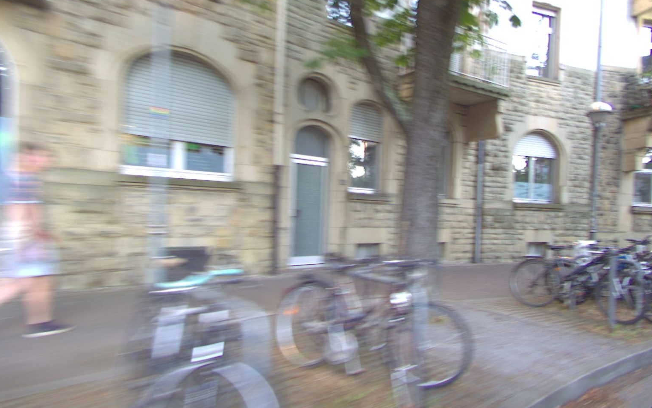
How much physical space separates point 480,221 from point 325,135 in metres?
5.20

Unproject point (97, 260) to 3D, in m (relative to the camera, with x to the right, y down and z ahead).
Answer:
(-3.36, 0.79, 6.00)

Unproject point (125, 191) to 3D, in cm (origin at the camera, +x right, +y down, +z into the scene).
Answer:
(-306, -19, 629)

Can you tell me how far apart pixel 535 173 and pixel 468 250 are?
3.28 meters

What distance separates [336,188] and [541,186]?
23.3 feet

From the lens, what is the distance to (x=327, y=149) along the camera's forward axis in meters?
9.31

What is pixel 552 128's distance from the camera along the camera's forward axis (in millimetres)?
12751

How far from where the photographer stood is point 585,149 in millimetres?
13251

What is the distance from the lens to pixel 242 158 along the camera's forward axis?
25.2 ft

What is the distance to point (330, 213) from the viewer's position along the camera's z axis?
9355 millimetres

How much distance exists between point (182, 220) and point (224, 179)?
3.21 feet

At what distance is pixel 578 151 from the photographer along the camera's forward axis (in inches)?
518

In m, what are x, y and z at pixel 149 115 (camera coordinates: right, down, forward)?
(-2.87, -1.38, 6.78)

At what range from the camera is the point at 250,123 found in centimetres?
776

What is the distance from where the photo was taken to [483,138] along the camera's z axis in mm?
11775

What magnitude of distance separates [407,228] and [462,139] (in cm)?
662

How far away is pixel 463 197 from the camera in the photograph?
11.5m

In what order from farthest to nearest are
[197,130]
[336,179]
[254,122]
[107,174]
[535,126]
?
[535,126] → [336,179] → [254,122] → [197,130] → [107,174]

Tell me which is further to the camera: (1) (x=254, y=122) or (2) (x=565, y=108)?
(2) (x=565, y=108)

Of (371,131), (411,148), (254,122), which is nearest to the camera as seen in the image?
(411,148)

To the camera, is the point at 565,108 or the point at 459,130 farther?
the point at 565,108

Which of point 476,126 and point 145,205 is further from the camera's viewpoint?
point 476,126

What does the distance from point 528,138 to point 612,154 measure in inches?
125
